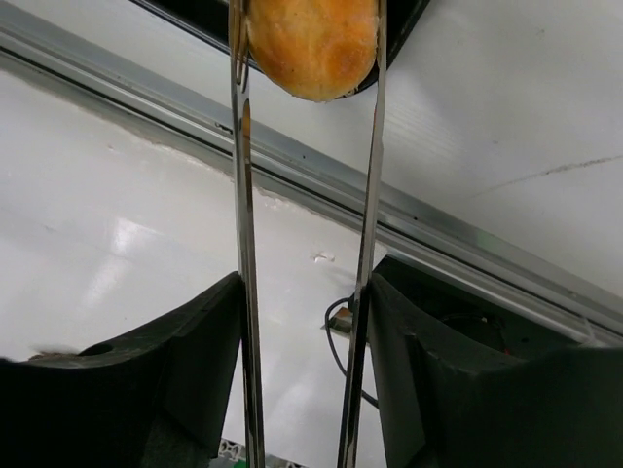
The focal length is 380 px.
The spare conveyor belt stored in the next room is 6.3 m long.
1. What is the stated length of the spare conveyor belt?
6.3 m
2. please estimate depth for the spot at (594,298)
A rough figure will do.
around 30cm
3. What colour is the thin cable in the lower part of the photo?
Black
4. Work out how far the spot at (518,357) is from the camera's viewpoint. A rough figure will do.
around 34cm
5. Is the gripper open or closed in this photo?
The gripper is open, with its two jaws apart.
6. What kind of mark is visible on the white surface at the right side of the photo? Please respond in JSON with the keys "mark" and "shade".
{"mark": "thin streak", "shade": "dark"}
7. Checking: how far is the bread roll at (311,44) from my camera right now? A rough figure will do.
around 17cm
8. Estimate how far from the lens the spot at (192,125) is. A rough figure will do.
around 27cm
